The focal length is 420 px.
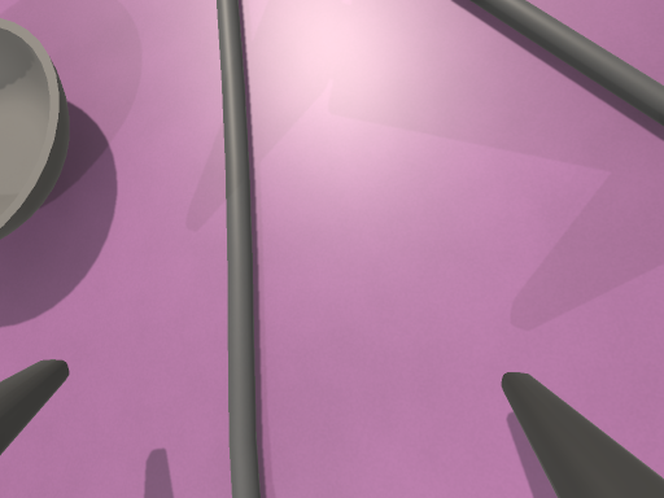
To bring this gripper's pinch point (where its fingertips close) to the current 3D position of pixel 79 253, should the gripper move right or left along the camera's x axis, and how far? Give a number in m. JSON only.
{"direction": "left", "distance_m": 0.069}

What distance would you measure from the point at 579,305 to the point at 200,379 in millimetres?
99

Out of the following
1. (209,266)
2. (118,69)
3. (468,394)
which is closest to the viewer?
(468,394)

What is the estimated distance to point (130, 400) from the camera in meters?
0.118

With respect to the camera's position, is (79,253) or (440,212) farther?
(79,253)

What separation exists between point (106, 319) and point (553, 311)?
0.123 metres

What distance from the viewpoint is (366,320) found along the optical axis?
10.9 centimetres

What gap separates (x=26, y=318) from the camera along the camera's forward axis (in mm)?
130

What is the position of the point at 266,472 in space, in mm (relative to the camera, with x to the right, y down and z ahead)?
(-17, 57, 106)

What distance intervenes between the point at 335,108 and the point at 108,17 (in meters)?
0.093

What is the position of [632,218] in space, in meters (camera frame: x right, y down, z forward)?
(0.073, -0.007, 0.101)

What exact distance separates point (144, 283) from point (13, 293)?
1.84 inches

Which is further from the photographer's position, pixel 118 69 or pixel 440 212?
pixel 118 69

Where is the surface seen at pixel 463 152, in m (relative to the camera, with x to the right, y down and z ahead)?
(0.036, -0.026, 0.112)

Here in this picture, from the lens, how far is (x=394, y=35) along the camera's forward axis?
0.123 metres

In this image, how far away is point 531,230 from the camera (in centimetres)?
10.5

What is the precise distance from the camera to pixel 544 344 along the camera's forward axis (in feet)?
0.326

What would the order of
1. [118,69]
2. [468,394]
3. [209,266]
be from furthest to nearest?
[118,69] → [209,266] → [468,394]

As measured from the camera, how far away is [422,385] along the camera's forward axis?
10.3 centimetres

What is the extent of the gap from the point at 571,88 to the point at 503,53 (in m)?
0.020

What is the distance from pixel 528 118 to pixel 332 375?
85 mm

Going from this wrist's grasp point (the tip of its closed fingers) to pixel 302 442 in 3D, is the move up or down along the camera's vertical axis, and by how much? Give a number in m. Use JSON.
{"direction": "down", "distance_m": 0.022}

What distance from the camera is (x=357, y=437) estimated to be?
10.4 cm

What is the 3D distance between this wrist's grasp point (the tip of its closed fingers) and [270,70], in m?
0.092

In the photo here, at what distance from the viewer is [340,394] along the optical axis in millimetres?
106

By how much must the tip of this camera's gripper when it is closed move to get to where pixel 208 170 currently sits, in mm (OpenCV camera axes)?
(-28, -51, 38)
